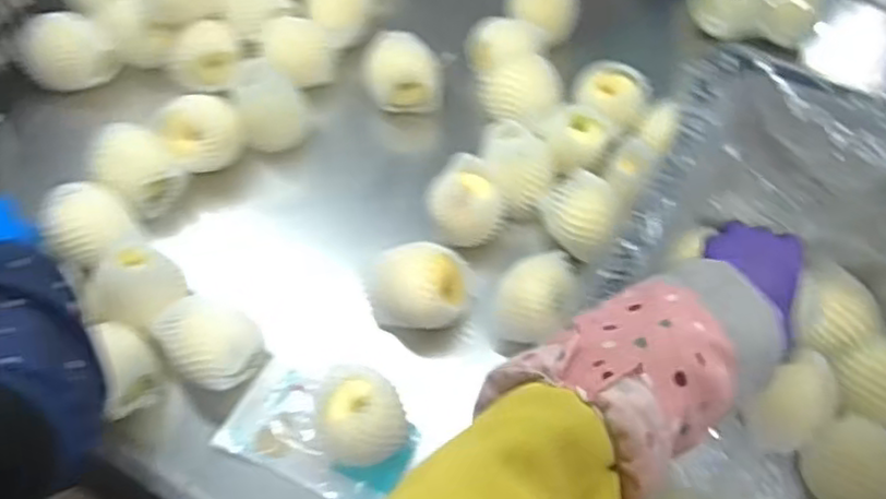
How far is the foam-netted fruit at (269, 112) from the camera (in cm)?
87.5
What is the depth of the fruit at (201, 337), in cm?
75.1
